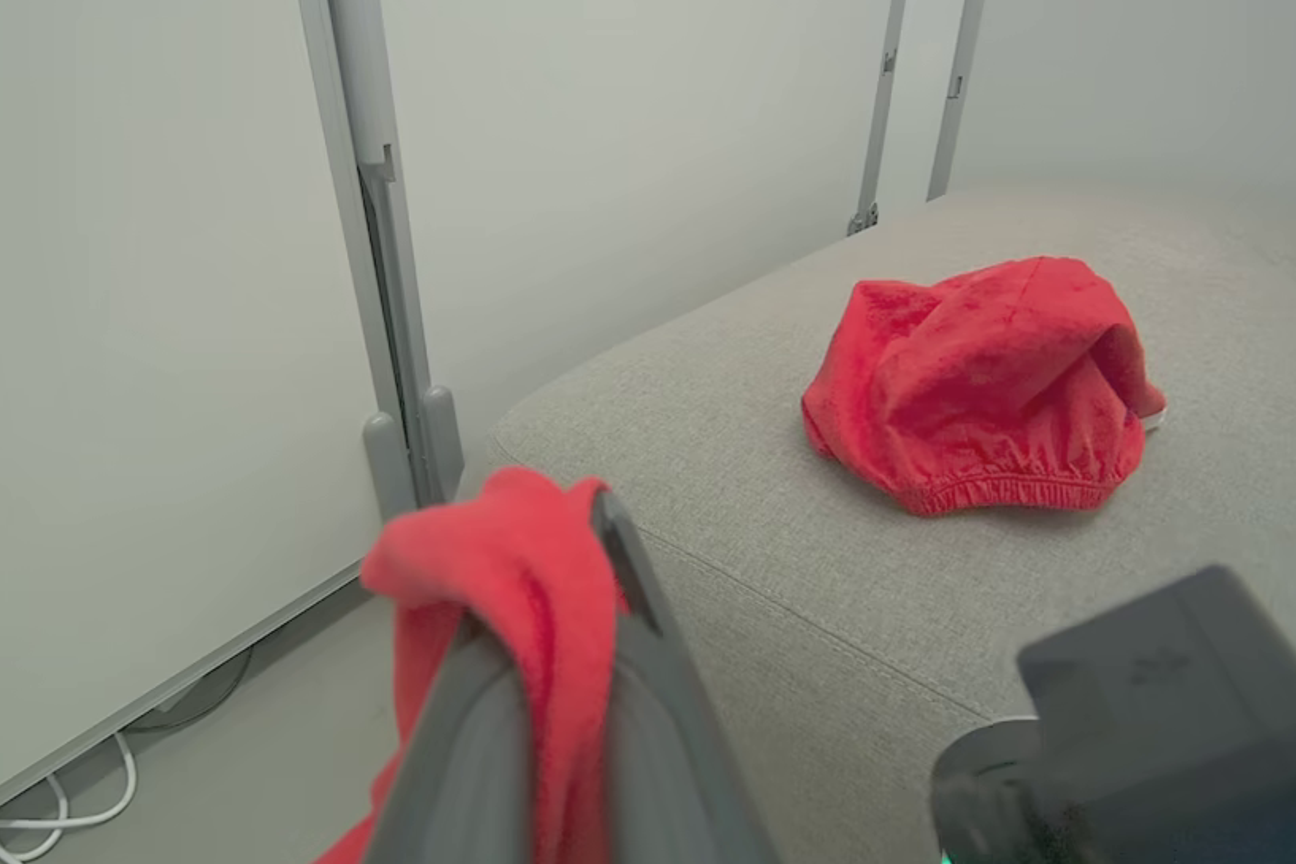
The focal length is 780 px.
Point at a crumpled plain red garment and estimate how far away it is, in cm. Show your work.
Position in the image: (984, 378)
Opposite edges: (978, 270), (987, 507)
Size in the image = sqrt((987 - 978)^2 + (507 - 270)^2) = 237 px
Actual size: about 12.9 cm
Distance = focal length * actual size / size in the image = 780 * 12.9 / 237 = 42.5 cm
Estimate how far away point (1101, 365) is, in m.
0.404
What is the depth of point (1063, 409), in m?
0.404
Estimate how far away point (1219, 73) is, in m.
1.045
